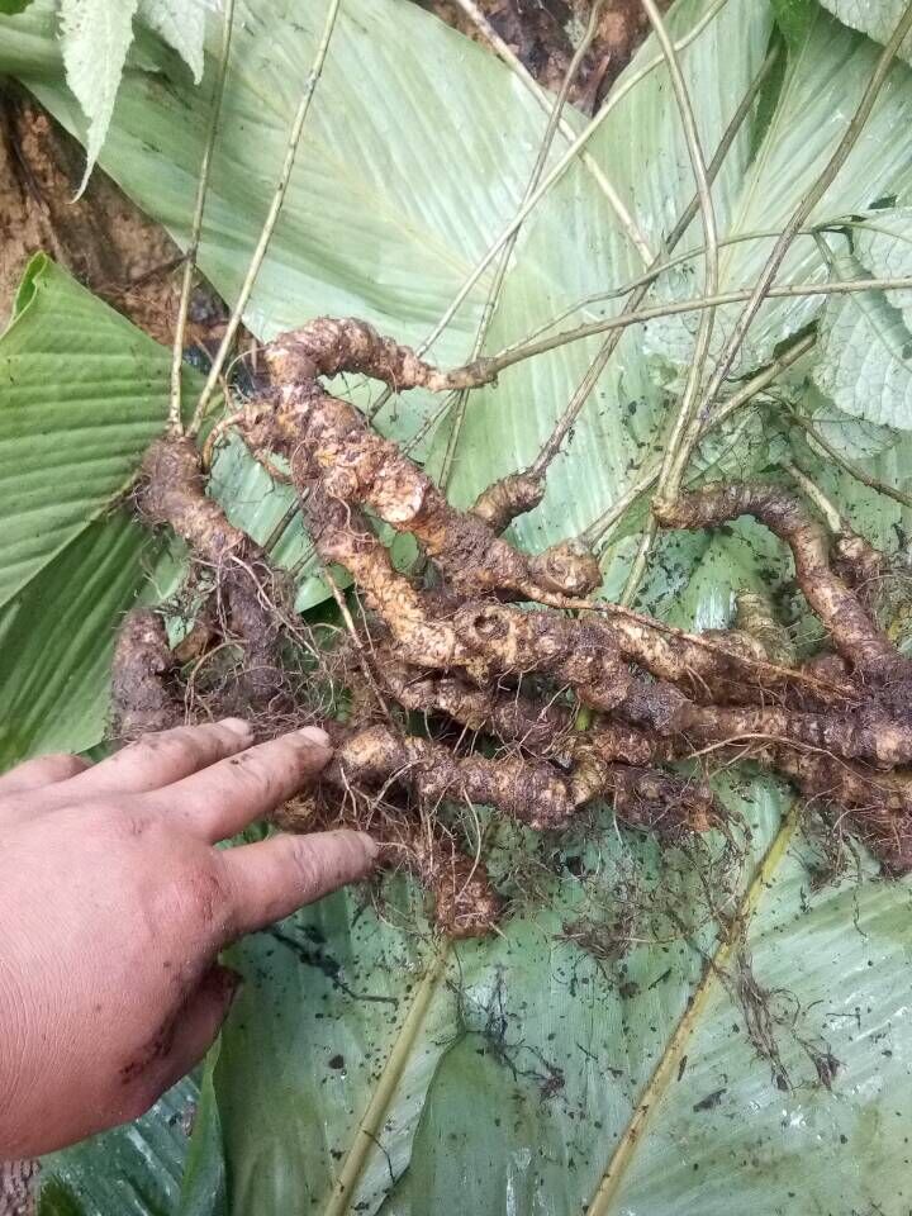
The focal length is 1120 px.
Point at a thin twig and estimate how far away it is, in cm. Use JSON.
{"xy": [637, 293], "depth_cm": 43.0}
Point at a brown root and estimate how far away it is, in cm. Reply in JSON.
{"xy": [412, 499], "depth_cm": 36.5}
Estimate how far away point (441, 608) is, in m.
0.384
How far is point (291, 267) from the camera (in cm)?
44.5
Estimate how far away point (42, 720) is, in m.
0.421
